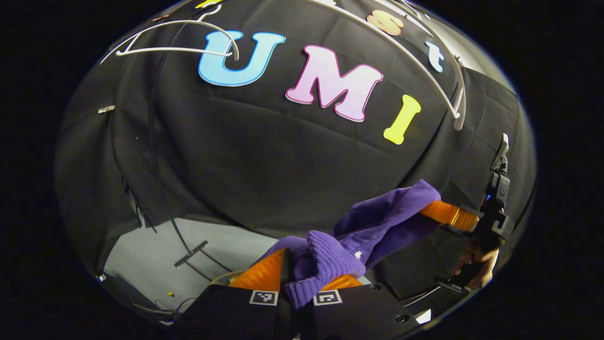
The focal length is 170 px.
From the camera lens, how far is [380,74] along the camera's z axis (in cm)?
49.7

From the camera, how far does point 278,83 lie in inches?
20.10

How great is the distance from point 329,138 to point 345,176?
209 millimetres

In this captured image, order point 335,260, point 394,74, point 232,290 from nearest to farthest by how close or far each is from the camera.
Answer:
point 232,290 < point 335,260 < point 394,74

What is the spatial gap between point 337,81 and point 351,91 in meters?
0.068

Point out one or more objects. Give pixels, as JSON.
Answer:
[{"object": "white hangers", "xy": [172, 37]}, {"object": "purple garment", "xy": [375, 222]}]

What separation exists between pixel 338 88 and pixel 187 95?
606mm

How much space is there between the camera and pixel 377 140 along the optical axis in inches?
25.09

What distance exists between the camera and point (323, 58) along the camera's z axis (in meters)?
0.462

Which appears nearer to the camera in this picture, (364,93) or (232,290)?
(232,290)

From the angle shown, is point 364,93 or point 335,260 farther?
point 364,93

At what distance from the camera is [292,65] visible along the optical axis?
0.473 meters

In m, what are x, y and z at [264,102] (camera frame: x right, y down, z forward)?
(-0.138, -0.288, 0.544)

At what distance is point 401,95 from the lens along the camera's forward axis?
1.715 feet

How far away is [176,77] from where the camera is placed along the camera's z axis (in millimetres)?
403

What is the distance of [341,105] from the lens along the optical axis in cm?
58.5

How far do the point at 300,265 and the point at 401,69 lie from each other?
79.2 cm

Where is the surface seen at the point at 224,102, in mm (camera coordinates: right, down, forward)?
(-292, -295, 519)
